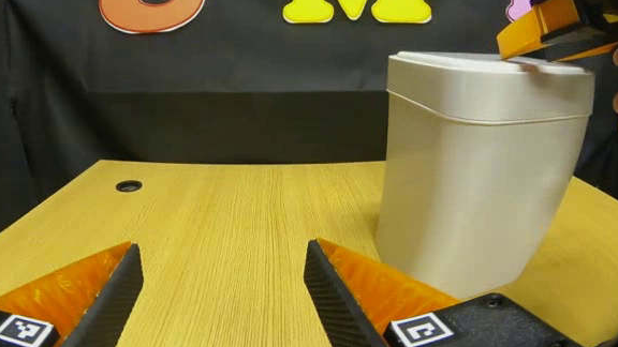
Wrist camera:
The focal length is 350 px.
> Work out whether the bin near (475, 176) or the tabletop near (234, 219) is the more distant one.
tabletop
> distance camera the desk near (212, 272)
Use millimetres. A rough figure will do.
387
> Identify the one closer to the camera: the spot at pixel (219, 164) or the spot at pixel (440, 197).
spot at pixel (440, 197)
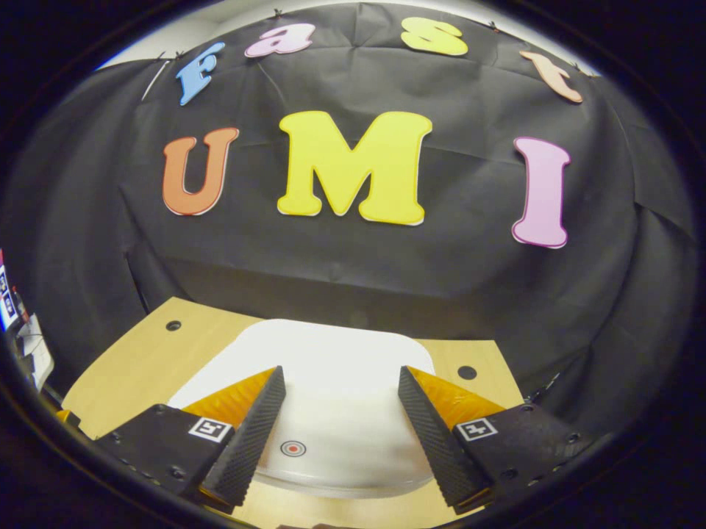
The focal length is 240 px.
> Work out whether the spot at pixel (278, 154) or the spot at pixel (255, 401) is the more distant one.
spot at pixel (278, 154)
> distance camera the spot at pixel (223, 127)
Use millimetres. A rough figure will do.
482
